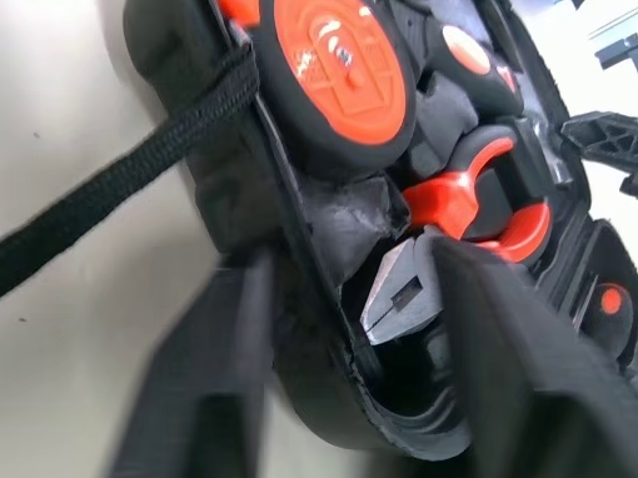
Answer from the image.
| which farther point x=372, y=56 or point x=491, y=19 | Point x=491, y=19. |
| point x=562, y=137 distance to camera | 10.6 inches. |
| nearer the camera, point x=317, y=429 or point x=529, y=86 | Point x=317, y=429. |
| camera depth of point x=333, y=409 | 4.1 inches. |
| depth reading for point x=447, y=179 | 6.0 inches. |
